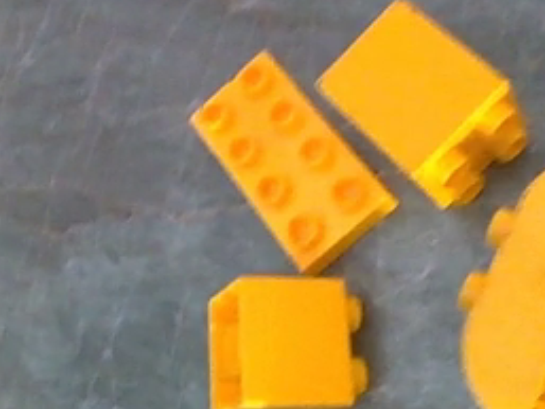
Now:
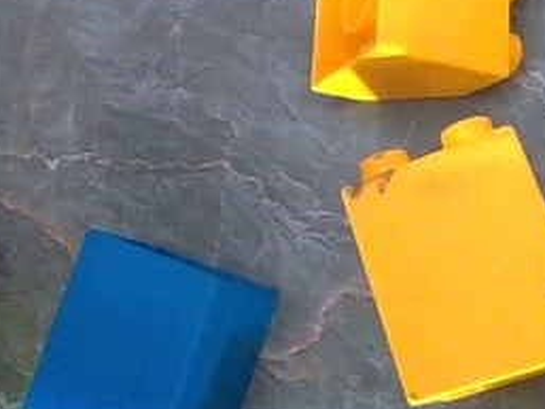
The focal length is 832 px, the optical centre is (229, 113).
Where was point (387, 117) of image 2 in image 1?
out of view
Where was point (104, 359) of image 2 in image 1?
out of view
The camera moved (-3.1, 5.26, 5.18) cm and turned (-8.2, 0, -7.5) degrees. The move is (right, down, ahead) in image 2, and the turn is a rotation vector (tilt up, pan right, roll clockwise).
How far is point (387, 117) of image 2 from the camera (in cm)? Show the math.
In image 1: out of view, so can't triangulate
Depth by eye ≈ 18.1 cm
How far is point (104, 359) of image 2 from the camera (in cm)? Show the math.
In image 1: out of view, so can't triangulate
Depth by eye ≈ 15.7 cm
